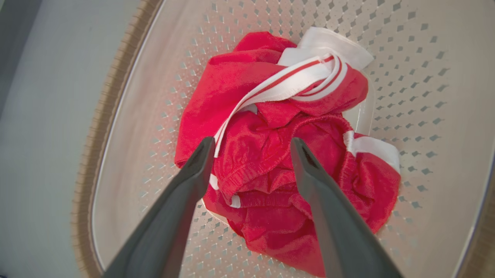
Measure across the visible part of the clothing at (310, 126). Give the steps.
Actual size ~ 19.1 cm
Edge pixels: (225, 216), (361, 74)
Apparent size = sqrt((361 - 225)**2 + (216 - 74)**2) = 197 px
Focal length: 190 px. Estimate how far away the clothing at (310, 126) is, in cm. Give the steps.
Distance from the camera = focal length * actual size / apparent size = 190 * 19.1 / 197 = 18.4 cm
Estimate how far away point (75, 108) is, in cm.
35.7
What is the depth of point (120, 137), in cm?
16.9
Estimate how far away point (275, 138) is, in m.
0.172
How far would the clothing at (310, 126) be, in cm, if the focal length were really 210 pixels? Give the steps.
Distance from the camera = focal length * actual size / apparent size = 210 * 19.1 / 197 = 20.4 cm
